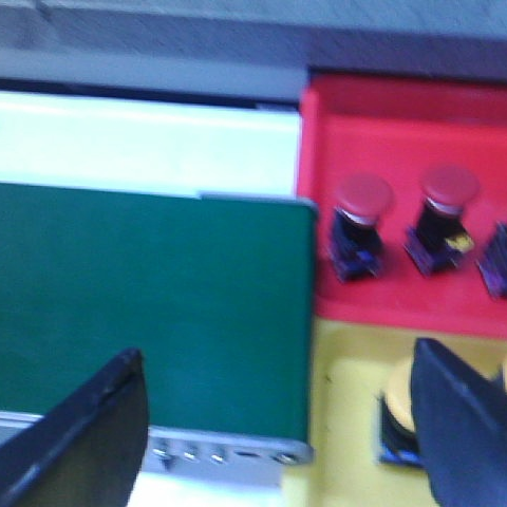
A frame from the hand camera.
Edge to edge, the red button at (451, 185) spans 3.5 cm.
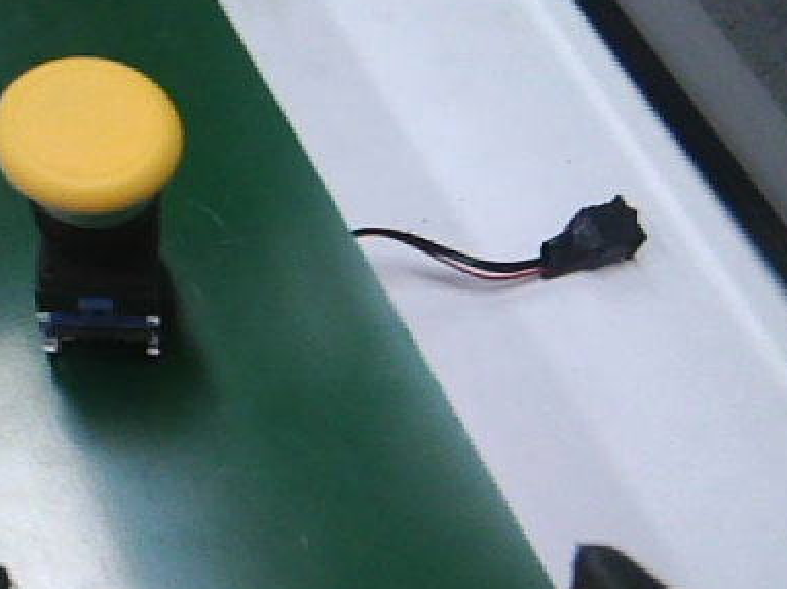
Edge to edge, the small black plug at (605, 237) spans 2.1 cm.
